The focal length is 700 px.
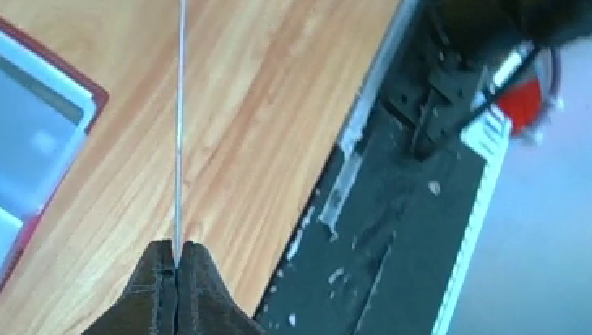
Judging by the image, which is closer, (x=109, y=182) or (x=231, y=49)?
(x=109, y=182)

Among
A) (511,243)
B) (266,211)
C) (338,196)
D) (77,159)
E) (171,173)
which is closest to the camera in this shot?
(77,159)

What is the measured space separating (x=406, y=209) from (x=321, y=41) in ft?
0.417

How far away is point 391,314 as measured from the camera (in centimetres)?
45.7

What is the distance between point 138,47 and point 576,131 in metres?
0.391

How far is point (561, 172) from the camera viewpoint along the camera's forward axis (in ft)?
1.959

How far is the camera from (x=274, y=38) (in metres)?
0.462

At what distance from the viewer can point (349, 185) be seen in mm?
466

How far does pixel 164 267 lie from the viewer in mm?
123

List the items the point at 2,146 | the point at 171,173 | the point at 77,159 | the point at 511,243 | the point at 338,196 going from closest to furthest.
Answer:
the point at 2,146 < the point at 77,159 < the point at 171,173 < the point at 338,196 < the point at 511,243

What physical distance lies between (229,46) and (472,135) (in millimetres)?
208

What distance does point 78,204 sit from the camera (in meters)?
0.356

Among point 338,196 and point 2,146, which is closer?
point 2,146

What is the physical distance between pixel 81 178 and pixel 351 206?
18.0 centimetres

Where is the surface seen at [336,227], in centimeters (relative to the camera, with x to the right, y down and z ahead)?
(2.3, 3.8, 45.1)

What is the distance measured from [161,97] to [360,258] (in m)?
0.163

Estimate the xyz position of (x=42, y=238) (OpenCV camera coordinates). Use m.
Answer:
(-0.128, 0.036, 0.341)

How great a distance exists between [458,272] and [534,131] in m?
0.153

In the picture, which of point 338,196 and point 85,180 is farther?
point 338,196

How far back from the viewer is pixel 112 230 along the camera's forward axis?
0.365 m

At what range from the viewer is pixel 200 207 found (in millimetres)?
400

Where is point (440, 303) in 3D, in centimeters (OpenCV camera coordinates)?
(9.3, 9.1, 48.6)

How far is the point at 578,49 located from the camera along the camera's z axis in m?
0.653
